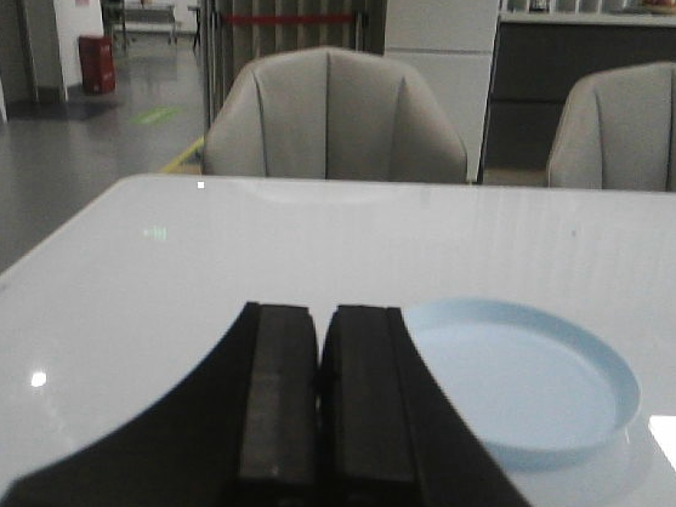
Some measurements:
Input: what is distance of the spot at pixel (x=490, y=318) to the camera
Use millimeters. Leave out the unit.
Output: 541
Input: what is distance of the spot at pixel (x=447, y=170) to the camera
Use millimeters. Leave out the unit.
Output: 1071
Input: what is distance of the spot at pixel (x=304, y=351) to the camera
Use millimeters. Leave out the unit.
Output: 100
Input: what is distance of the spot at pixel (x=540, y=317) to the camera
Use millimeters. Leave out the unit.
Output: 524
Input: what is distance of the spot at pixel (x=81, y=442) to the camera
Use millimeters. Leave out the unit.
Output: 390
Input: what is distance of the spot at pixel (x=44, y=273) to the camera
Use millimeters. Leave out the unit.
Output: 604
